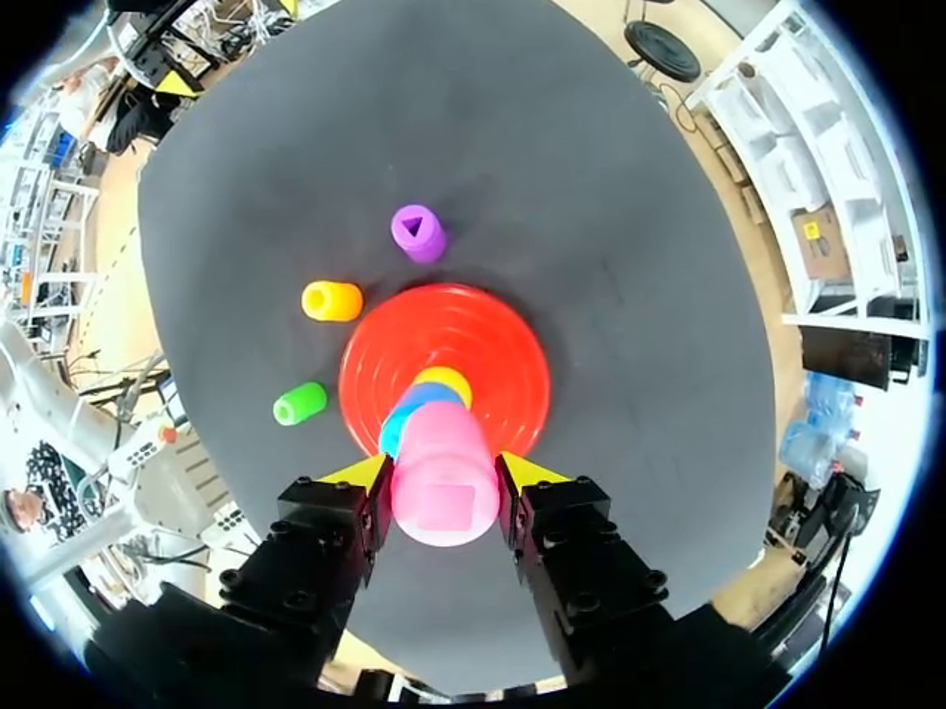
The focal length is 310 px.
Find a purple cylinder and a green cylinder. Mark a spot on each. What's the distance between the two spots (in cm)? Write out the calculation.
Purple cylinder: pixel (416, 234), depth: about 20.7 cm
Green cylinder: pixel (300, 402), depth: about 22.7 cm
Gap across the image: about 15.7 cm
Depth gap = 22.7 - 20.7 = 2.0 cm
Total distance = sqrt(gap across the image^2 + depth gap^2) = sqrt(15.7^2 + 2.0^2) = 15.8 cm
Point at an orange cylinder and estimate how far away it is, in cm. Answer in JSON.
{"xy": [331, 300], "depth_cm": 20.5}
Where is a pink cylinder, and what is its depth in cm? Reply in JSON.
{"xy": [444, 480], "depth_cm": 7.9}
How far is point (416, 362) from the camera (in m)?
0.229
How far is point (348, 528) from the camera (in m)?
0.067
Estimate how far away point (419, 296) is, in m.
0.226
